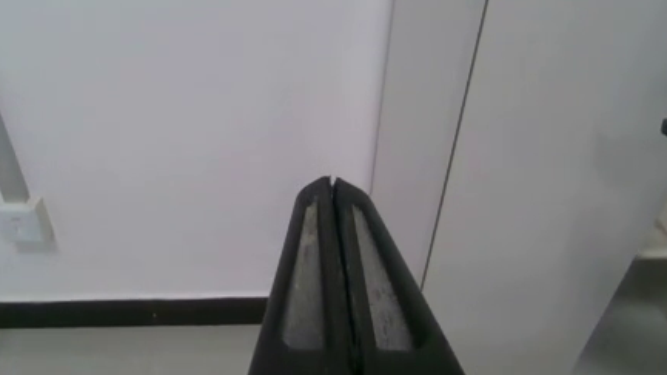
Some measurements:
- What's nearer the camera in this picture, the spot at x=83, y=5 or the spot at x=213, y=286?
- The spot at x=83, y=5
- the depth at the spot at x=632, y=303? No need to be exact.
- 878 mm
- Checking: how far is the spot at x=464, y=59 from my camera right now? No need to be exact.
- 414 mm
- I'm wondering how far the spot at x=248, y=33 is from the spot at x=46, y=281. No need to be exact.
- 559 mm
- distance from camera to the spot at x=125, y=13? No need to be exact.
- 620 mm
- If you measured from the camera, would the spot at x=248, y=33 or the spot at x=46, y=281 be closer?
- The spot at x=248, y=33
